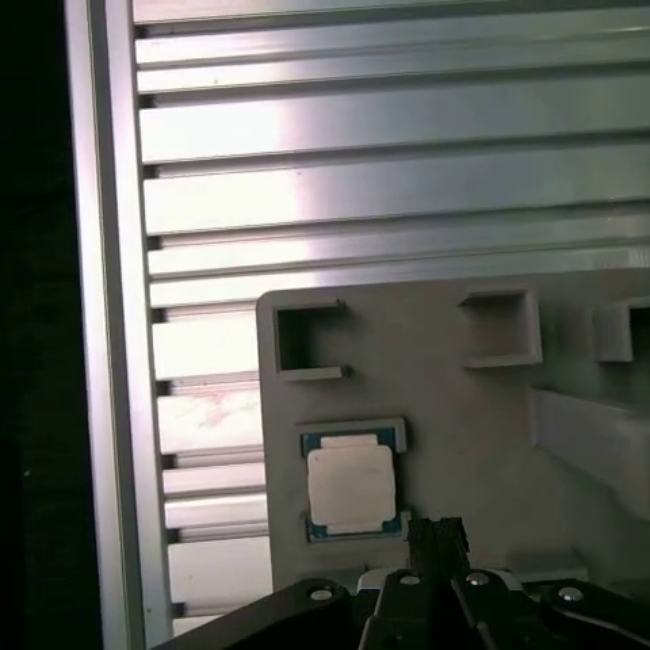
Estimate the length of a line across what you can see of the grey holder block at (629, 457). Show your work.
Real size ≈ 2.7 cm
Endpoints: (623, 504), (636, 411)
Size in the image = √((636 - 623)² + (504 - 411)²) = 94 px
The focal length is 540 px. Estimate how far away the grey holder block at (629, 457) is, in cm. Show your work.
Depth = focal length · real size / size in the image = 540 · 2.7 / 94 = 15.5 cm
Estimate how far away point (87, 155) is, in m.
0.293
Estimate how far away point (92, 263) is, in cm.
29.1
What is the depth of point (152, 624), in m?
0.285
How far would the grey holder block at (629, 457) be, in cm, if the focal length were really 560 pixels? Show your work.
Depth = focal length · real size / size in the image = 560 · 2.7 / 94 = 16.1 cm
